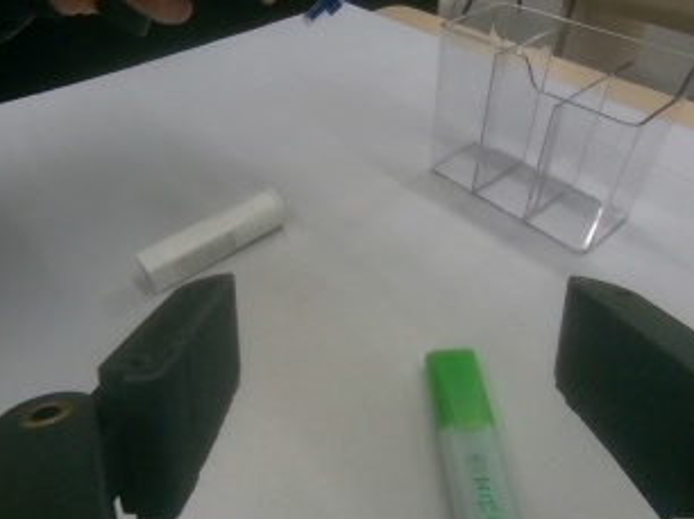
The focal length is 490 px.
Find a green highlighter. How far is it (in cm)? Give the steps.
Pixel: (470, 447)
Edges: (440, 458), (500, 441)
Size in pixels = sqrt((500 - 440)^2 + (458 - 441)^2) = 62 px
Physical size ≈ 2.5 cm
Distance from the camera = focal length * physical size / size in pixels = 490 * 2.5 / 62 = 19.8 cm
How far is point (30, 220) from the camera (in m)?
0.33
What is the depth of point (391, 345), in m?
0.25
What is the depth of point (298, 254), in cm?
30.0
